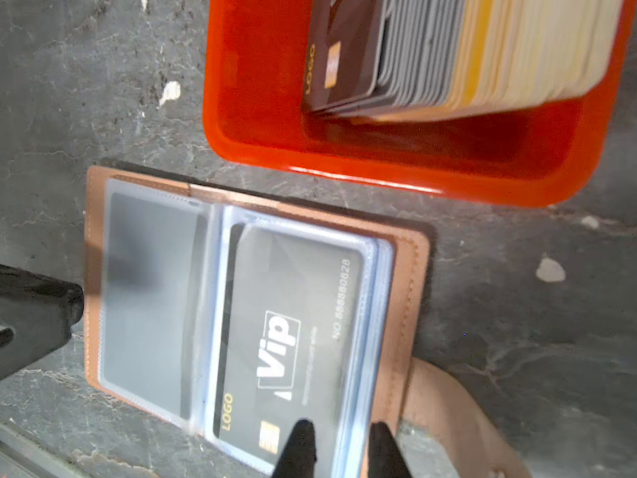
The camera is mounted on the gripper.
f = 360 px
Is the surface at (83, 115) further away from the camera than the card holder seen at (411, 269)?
Yes.
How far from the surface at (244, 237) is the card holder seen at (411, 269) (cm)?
6.4
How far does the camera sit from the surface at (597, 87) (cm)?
6.3
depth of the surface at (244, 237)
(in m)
0.140
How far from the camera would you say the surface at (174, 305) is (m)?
0.159
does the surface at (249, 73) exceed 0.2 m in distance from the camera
No.
